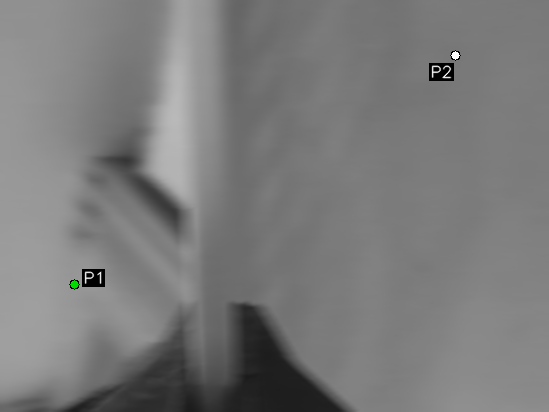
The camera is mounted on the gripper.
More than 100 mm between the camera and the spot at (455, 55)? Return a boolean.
true
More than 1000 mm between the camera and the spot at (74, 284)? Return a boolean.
false
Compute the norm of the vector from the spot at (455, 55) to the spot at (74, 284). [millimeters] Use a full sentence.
The real-world distance between the spot at (455, 55) and the spot at (74, 284) is approximately 533 mm.
